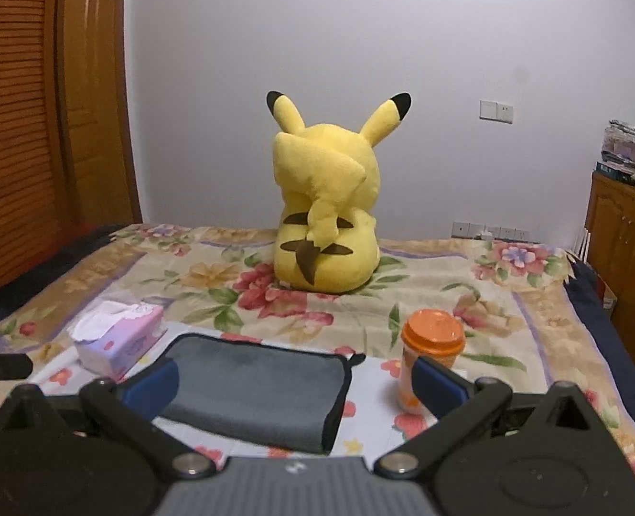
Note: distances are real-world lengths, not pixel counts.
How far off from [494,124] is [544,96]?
319 mm

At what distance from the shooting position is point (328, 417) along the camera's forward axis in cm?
40.2

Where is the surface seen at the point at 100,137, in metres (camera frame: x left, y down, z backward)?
(1.154, -0.667, -1.564)

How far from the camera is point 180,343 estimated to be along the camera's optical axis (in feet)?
1.824

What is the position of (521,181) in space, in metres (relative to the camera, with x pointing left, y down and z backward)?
(-1.004, -0.385, -1.510)

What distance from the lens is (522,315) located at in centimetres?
67.9

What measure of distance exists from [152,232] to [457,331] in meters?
0.975

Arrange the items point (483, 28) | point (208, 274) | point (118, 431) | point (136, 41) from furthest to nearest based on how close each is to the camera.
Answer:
point (136, 41)
point (483, 28)
point (208, 274)
point (118, 431)

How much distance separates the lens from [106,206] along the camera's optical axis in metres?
1.692

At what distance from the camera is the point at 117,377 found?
46.9 cm

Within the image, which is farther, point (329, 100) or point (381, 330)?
point (329, 100)

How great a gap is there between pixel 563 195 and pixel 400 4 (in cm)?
121.7

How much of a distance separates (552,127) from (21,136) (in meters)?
2.084

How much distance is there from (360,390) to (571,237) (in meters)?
1.698

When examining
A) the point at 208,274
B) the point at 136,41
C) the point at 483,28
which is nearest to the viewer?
the point at 208,274

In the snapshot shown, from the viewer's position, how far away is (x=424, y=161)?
1.592 m

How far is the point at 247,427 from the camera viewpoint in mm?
394

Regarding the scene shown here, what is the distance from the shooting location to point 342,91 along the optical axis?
153.4cm

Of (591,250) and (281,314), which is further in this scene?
(591,250)

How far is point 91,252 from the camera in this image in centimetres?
87.4

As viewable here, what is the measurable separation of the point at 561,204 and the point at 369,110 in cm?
109.1

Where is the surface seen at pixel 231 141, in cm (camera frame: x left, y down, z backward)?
(43.9, -60.8, -173.2)
